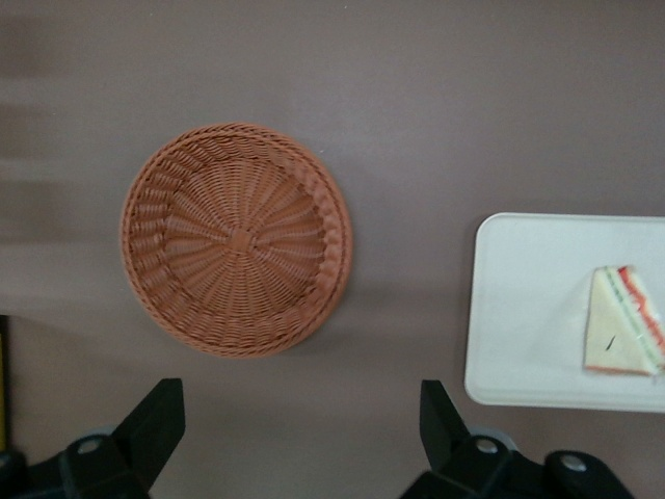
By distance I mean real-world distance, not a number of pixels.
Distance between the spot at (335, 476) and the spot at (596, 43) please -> around 684 millimeters
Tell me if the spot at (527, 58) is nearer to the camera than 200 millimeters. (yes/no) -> no
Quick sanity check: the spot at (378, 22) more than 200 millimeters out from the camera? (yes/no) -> yes
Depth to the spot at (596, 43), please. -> around 501 millimeters
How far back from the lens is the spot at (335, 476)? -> around 594 millimeters
